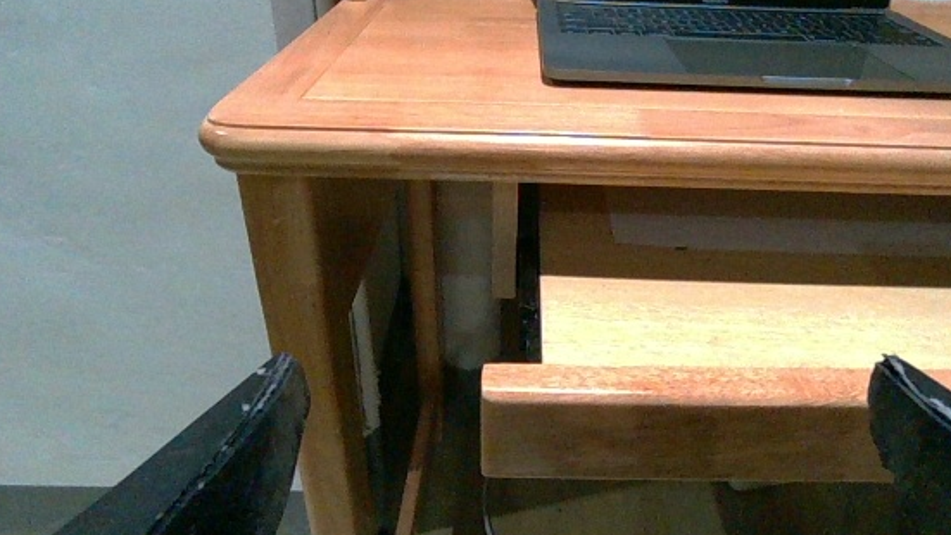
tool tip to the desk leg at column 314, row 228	30.4 cm
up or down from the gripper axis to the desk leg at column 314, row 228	down
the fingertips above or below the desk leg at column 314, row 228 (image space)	below
